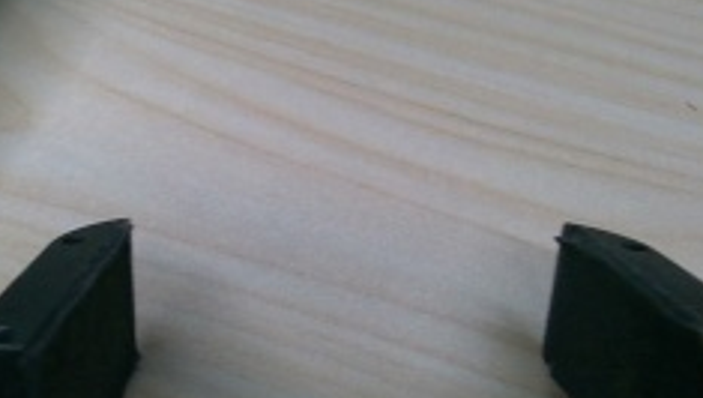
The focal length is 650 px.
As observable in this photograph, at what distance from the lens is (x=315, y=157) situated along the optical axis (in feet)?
0.407

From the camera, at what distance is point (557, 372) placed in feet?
0.343

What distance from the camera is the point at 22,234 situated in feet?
0.360

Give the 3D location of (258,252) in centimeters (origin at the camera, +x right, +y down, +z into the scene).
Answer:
(-1.6, 0.9, 11.3)

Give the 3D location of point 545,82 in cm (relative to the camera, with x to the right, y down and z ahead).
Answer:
(3.9, -2.4, 13.9)

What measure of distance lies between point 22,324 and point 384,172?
0.076 meters

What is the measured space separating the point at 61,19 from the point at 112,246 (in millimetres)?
82

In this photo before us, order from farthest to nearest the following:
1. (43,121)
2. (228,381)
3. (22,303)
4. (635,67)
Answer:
(635,67)
(43,121)
(228,381)
(22,303)

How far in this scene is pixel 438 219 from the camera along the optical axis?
4.70 inches

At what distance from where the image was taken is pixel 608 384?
0.262 feet

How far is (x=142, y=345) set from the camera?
10.2 centimetres

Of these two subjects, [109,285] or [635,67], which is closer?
[109,285]

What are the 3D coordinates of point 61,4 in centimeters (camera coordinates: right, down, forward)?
(-6.5, -4.3, 13.9)

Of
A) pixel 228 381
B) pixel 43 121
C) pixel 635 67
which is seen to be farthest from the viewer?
pixel 635 67

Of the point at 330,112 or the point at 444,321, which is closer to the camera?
the point at 444,321

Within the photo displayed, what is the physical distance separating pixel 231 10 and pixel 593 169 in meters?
0.081

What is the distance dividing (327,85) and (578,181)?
0.051 meters

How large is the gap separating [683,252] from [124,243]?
0.096 metres

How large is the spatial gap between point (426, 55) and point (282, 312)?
0.212 ft

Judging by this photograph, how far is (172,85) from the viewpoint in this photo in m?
0.130

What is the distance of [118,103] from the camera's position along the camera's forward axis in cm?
12.7

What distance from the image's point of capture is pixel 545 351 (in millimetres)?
107

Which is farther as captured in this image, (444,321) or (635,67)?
(635,67)
